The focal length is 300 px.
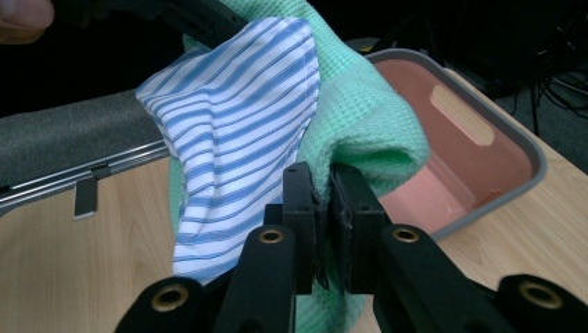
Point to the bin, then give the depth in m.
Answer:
[479, 146], 0.297 m

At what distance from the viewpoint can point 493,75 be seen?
1.42 m

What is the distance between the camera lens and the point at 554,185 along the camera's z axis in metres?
0.33

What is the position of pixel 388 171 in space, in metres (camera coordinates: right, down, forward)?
(0.032, 0.002, 0.102)

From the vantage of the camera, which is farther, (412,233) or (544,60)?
(544,60)

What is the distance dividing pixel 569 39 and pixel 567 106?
0.30m

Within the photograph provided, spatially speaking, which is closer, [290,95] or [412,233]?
[412,233]

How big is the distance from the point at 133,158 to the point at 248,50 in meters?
0.26

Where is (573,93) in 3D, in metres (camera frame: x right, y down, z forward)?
(1.364, -0.353, 1.460)

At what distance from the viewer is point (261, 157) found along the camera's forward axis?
133 millimetres

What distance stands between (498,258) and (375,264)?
0.908 ft

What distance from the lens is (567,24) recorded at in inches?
48.86

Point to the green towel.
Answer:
(361,118)

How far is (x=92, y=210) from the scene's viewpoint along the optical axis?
30.8 cm

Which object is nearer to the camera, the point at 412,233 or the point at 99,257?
the point at 412,233

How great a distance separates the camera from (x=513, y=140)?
10.41 inches

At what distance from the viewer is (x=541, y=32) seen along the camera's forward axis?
116.4 centimetres

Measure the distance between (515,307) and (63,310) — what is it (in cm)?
32.5

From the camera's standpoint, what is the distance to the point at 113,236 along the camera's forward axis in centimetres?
29.4
